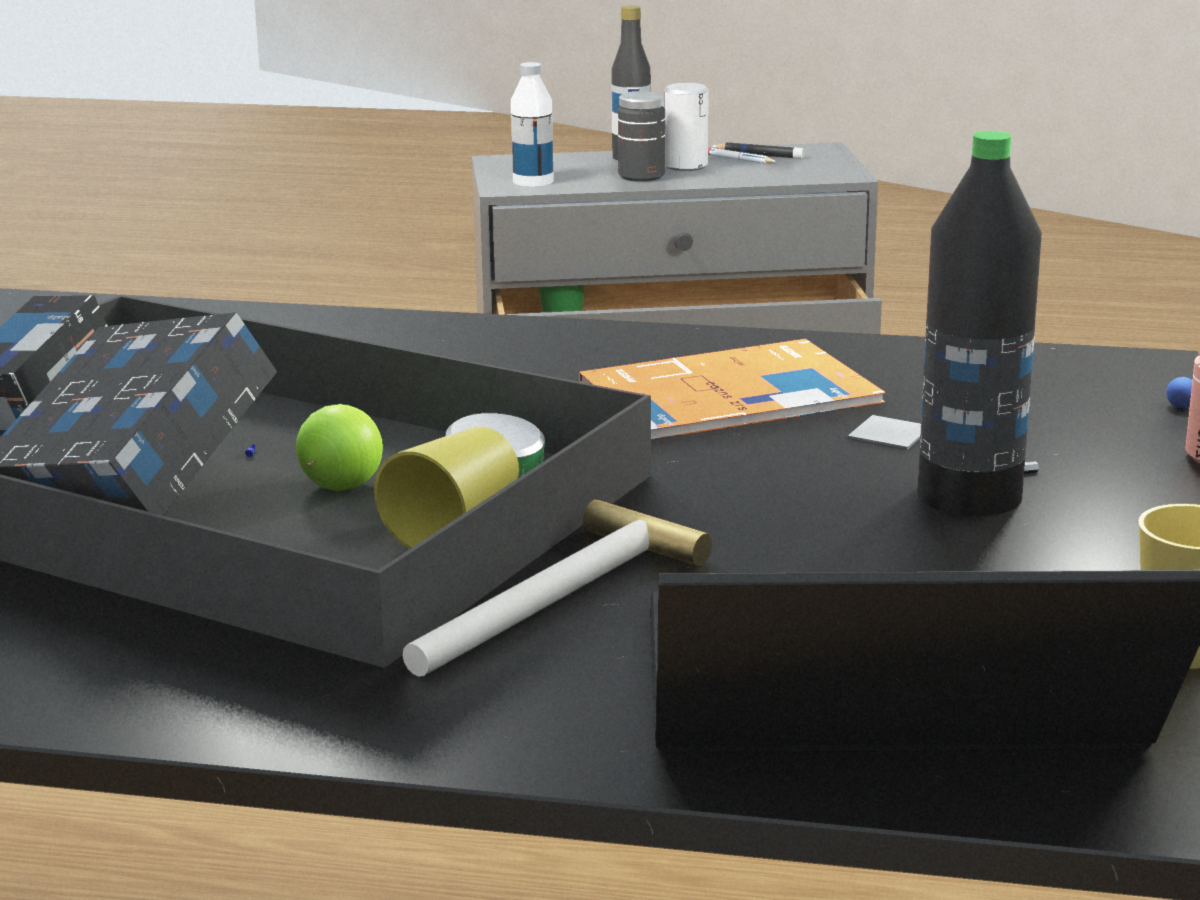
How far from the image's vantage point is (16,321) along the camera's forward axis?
1.829 meters

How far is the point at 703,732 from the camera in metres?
1.323

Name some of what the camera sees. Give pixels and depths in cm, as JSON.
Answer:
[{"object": "hammer", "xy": [560, 580], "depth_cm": 154.0}]

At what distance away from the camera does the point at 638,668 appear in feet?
4.764

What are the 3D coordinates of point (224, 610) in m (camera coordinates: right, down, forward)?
(-0.280, 0.120, 1.520)

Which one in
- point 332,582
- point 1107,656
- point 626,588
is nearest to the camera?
point 1107,656

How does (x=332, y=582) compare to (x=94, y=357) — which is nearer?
(x=332, y=582)

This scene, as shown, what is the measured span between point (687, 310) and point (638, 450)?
118.9cm

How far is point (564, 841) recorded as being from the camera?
256.2 cm

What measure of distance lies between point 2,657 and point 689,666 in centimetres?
53.9

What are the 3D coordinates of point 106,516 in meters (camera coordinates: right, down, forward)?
(-0.376, 0.051, 1.551)

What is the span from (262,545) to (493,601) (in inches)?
6.81

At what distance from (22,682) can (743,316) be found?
1648 millimetres

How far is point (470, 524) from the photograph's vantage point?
152.5 cm

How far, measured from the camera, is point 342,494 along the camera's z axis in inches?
68.48

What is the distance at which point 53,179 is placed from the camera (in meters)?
5.640

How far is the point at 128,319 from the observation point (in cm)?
202.7

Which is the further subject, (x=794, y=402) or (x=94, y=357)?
(x=794, y=402)
